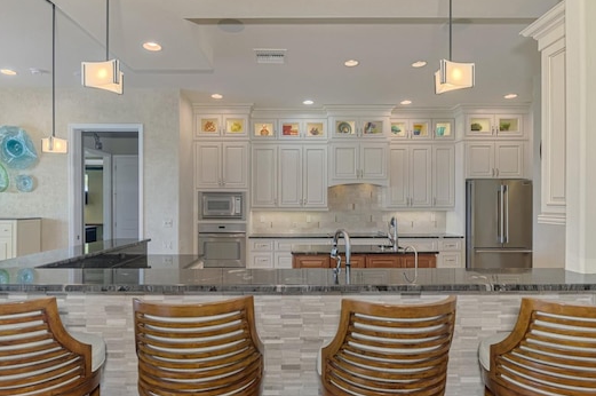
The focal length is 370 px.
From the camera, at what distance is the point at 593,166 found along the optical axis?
77.4 inches

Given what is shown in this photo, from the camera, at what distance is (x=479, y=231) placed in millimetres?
5420

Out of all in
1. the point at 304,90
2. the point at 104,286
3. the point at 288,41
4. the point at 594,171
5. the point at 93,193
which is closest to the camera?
the point at 104,286

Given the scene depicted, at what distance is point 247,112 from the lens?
17.9 ft

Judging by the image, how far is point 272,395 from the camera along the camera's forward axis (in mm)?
1826

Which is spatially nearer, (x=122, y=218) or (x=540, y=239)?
(x=540, y=239)

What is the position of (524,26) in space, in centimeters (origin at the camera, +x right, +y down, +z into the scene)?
(181, -137, 304)

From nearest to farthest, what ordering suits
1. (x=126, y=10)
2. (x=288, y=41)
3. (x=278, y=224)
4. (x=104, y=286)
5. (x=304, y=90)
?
(x=104, y=286)
(x=126, y=10)
(x=288, y=41)
(x=304, y=90)
(x=278, y=224)

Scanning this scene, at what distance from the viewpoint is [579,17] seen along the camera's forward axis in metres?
1.98

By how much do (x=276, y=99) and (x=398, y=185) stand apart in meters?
2.33

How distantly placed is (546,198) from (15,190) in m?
5.54

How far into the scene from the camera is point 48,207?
14.9ft

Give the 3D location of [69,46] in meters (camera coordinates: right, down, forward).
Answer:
(-2.10, -1.39, 3.27)

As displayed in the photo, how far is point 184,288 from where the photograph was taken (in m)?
1.58

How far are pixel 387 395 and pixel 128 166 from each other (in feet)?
22.6

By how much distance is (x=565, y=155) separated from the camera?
209 centimetres

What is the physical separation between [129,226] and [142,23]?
5327 millimetres

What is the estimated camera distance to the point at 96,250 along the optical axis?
2.98 m

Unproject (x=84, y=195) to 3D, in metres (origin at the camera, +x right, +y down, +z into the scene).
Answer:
(-2.85, -0.04, 4.74)

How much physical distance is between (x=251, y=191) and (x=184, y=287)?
13.4 ft

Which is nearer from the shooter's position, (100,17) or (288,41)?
(100,17)

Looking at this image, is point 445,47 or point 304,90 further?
point 304,90

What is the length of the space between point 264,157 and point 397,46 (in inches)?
110
